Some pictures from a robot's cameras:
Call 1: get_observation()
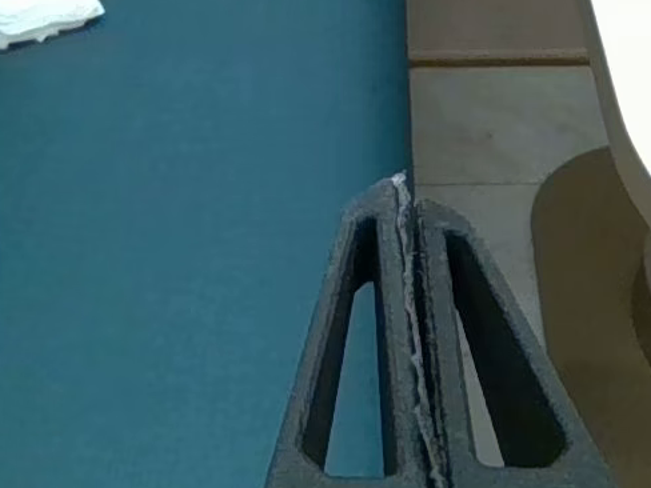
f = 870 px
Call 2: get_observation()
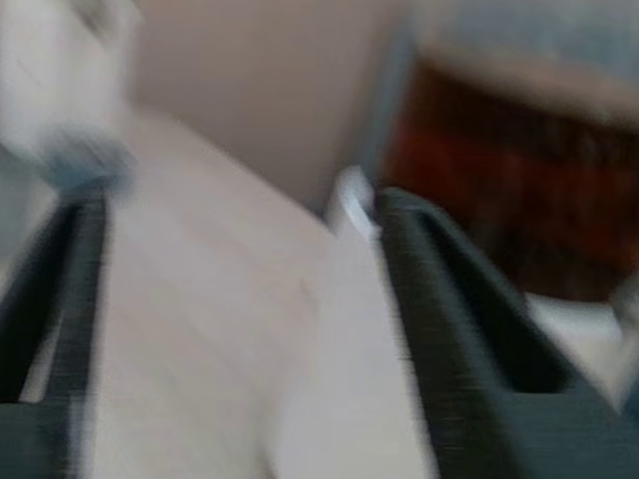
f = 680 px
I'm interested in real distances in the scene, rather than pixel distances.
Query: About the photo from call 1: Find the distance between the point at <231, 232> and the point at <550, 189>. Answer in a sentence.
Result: The estimated distance from the point at <550, 189> to the point at <231, 232> is 81.6 cm.
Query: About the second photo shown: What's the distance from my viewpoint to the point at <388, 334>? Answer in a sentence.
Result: The image puts the point at <388, 334> at a depth of 43.1 cm.
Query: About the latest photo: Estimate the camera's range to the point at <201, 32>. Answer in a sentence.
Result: The distance from the camera to the point at <201, 32> is 139.6 cm.
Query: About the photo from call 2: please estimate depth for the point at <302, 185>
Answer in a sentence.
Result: From the lens, the point at <302, 185> is about 185.6 cm away.
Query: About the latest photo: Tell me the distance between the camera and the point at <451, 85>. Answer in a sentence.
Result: The camera sees the point at <451, 85> at a depth of 39.8 cm.
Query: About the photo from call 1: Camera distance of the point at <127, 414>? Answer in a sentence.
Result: The point at <127, 414> lies at roughly 64.9 cm from the camera.
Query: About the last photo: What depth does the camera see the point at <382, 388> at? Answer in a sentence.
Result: Along the camera's viewing axis, the point at <382, 388> is 44.1 cm out.
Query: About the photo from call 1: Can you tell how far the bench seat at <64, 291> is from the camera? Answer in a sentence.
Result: The z-distance from the camera to the bench seat at <64, 291> is 73.4 cm.
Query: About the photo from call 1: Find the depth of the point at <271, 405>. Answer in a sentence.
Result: The estimated depth of the point at <271, 405> from the camera is 65.0 cm.
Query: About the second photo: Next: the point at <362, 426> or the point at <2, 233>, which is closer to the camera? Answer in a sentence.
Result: Of the point at <2, 233> and the point at <362, 426>, the one nearer the lens is the point at <362, 426>.
